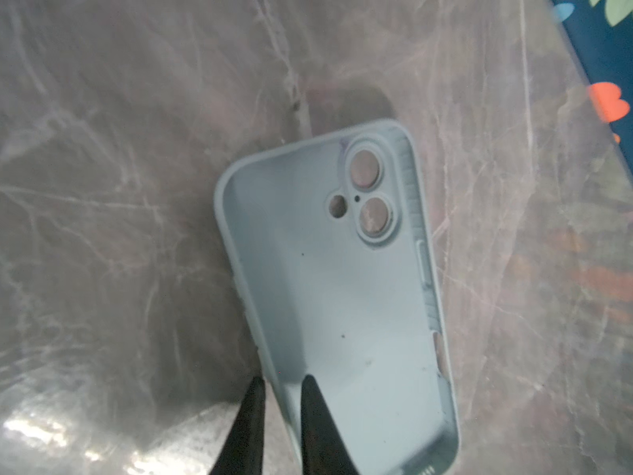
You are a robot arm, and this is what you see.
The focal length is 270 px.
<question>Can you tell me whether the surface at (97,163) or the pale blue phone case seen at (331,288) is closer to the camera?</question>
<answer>The surface at (97,163).</answer>
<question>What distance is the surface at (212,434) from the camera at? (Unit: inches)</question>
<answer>Roughly 3.4 in.</answer>
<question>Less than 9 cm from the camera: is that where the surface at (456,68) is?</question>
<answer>No.</answer>
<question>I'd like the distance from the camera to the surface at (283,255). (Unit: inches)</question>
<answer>Roughly 3.5 in.</answer>
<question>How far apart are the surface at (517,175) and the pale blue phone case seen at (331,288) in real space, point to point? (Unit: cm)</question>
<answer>Roughly 12.0 cm.</answer>
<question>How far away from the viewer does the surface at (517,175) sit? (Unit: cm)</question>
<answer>Roughly 15.0 cm.</answer>
